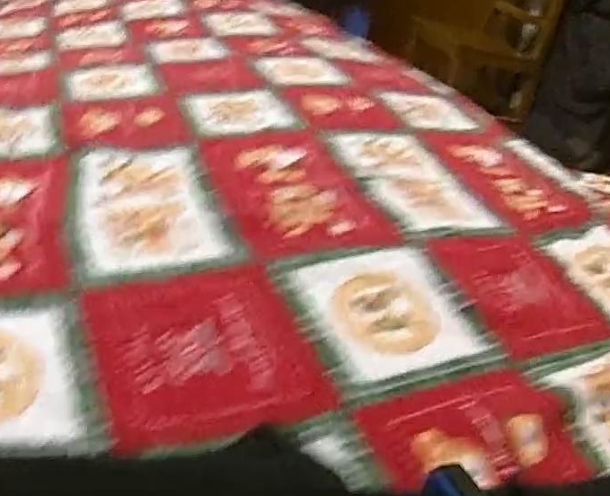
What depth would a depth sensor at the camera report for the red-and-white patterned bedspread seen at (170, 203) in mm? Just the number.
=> 323
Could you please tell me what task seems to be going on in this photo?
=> The camera seems to be moving over a patterned cover, perhaps to straighten or handle it, though the exact task isn't clear.
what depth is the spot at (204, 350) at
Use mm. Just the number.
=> 235
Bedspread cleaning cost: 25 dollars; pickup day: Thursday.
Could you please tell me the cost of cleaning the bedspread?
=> 25 dollars.
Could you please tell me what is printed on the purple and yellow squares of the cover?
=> The squares are actually red and white, with tan and brown pictures.
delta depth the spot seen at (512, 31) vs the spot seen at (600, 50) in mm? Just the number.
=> 374
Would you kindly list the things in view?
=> There is a large checkered cover with printed pictures, a brown wooden piece of furniture, something dark at the upper right, and a black object with a bit of blue at the bottom edge.
